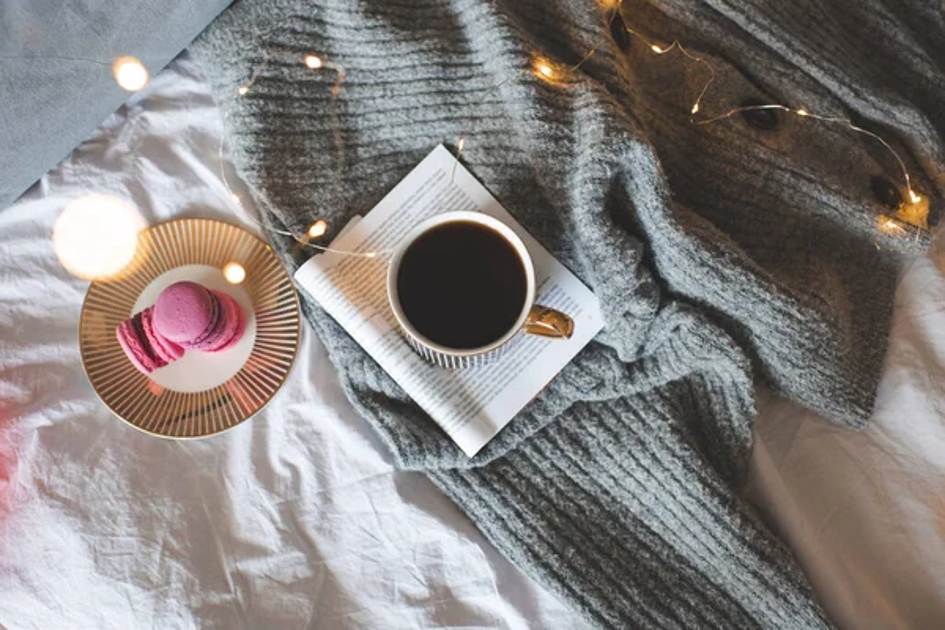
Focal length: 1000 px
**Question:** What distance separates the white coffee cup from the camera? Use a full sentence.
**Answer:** The camera is separated from the white coffee cup by 62.3 cm.

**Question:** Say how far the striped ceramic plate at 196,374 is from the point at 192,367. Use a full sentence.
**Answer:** The segment joining the striped ceramic plate at 196,374 and the point at 192,367 has a length of 0.5 cm.

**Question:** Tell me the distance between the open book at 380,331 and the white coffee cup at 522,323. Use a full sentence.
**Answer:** The open book at 380,331 and the white coffee cup at 522,323 are 10.4 cm apart.

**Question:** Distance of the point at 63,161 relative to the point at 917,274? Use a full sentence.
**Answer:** The distance from the point at 917,274 to the point at 63,161 is 60.5 cm.

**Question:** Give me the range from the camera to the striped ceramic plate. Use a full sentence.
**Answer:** The depth at the striped ceramic plate is 66.7 cm.

